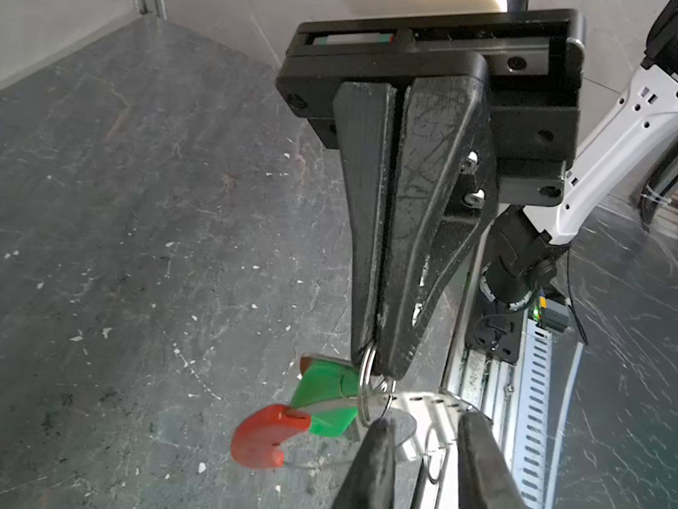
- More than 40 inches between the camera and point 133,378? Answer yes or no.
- No.
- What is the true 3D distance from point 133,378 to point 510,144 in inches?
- 17.9 inches.
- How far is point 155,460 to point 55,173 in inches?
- 14.6 inches.
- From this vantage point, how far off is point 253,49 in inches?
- 34.2 inches.
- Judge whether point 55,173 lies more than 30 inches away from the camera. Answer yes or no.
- No.
